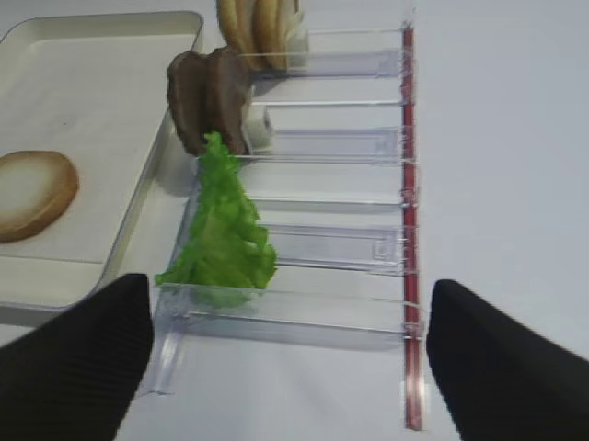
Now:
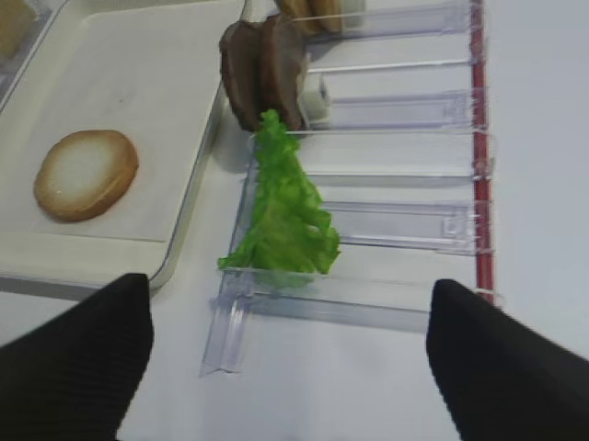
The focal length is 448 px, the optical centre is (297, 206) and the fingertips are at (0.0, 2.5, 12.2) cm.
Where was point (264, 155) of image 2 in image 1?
[206, 174]
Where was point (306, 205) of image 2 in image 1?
[244, 221]
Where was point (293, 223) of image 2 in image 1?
[231, 240]
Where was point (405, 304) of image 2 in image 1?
[339, 322]
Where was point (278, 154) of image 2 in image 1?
[219, 173]
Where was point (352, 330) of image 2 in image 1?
[288, 348]
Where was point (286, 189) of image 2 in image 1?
[226, 207]
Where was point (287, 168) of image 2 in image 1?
[227, 186]
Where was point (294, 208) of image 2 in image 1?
[233, 225]
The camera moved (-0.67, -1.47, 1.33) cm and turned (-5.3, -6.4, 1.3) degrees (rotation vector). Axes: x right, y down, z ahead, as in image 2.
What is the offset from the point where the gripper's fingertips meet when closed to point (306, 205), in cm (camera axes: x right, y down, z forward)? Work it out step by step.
Match in image 1: (244, 221)
Lens distortion: small
With the camera's turn undone = (244, 221) rotated by (5.3, 6.4, -1.3) degrees = (294, 180)
Shift in y = 180 - 205 = -25 px
Pixels from centre = 180 - 206 = -26 px
Depth = (focal length · move down - pixels from centre · move ahead) / shift = (448 · (-1.47) - (-26) · 1.33) / (-25) = (-658.56 - (-34.58)) / (-25) = -623.98 / (-25) = 25.0 cm
Right of the camera = (x - centre x) · depth / focal length = (306 - 297) · 25.0 / 448 = 0.5 cm
Down from the camera = (y - centre y) · depth / focal length = (205 - 206) · 25.0 / 448 = -0.1 cm
Offset = (right, down, depth) - fingertips = (0.5, -0.1, 25.0) - (0.0, 2.5, 12.2) = (0.5, -2.6, 12.8) cm
Between the fingers? no
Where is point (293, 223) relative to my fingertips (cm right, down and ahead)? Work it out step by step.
Match in image 1: (231, 240)
Lens distortion: small
With the camera's turn undone = (231, 240) rotated by (5.3, 6.4, -1.3) degrees = (282, 199)
Shift in y = 199 - 223 = -24 px
Pixels from centre = 199 - 206 = -7 px
Depth = (focal length · move down - pixels from centre · move ahead) / shift = (448 · (-1.47) - (-7) · 1.33) / (-24) = (-658.56 - (-9.31)) / (-24) = -649.25 / (-24) = 27.1 cm
Right of the camera = (x - centre x) · depth / focal length = (293 - 297) · 27.1 / 448 = -0.2 cm
Down from the camera = (y - centre y) · depth / focal length = (223 - 206) · 27.1 / 448 = 1.0 cm
Offset = (right, down, depth) - fingertips = (-0.2, 1.0, 27.1) - (0.0, 2.5, 12.2) = (-0.2, -1.5, 14.9) cm
Between the fingers? no
